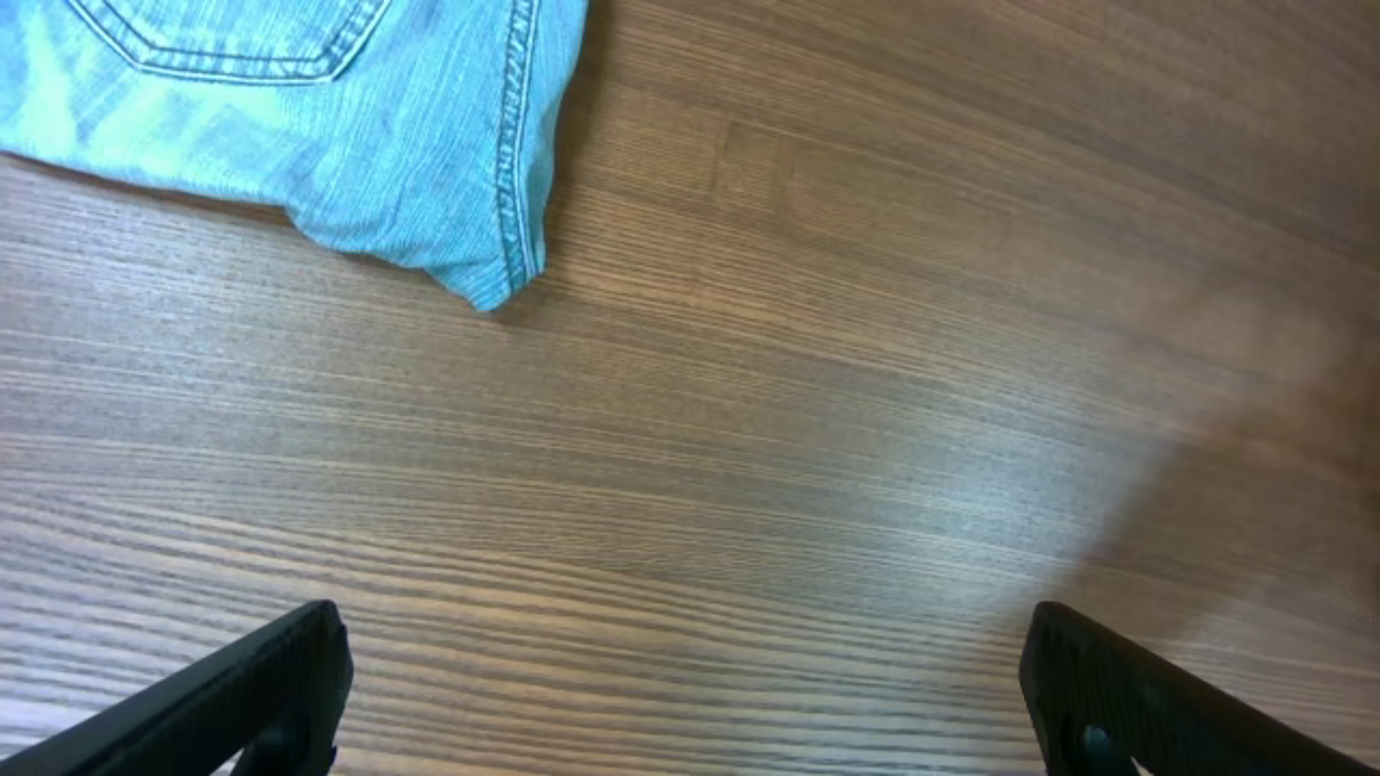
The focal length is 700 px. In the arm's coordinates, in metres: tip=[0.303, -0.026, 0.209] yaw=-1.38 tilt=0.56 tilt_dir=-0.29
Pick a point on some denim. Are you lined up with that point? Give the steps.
Denim: at (356, 111)
Where the gripper would land: (549, 483)
Error right in the image: about -0.075 m
Error up in the image: about 0.142 m
Image right, in the arm's axes = (cos(yaw), sin(yaw)) = (cos(-1.38), sin(-1.38)) = (0.190, -0.982)
Image up, in the arm's axes = (-sin(yaw), cos(yaw)) = (0.982, 0.190)
Move = error right * image right + error up * image up = -0.075 * (0.190, -0.982) + 0.142 * (0.982, 0.190) = (0.125, 0.101) m
New position = tip + move = (0.303, -0.026) + (0.125, 0.101) = (0.428, 0.075) m
Length of the move = sqrt(0.125^2 + 0.101^2) = 0.161 m
Lined up (within 0.02 m)? 0.161 >= 0.02, so no
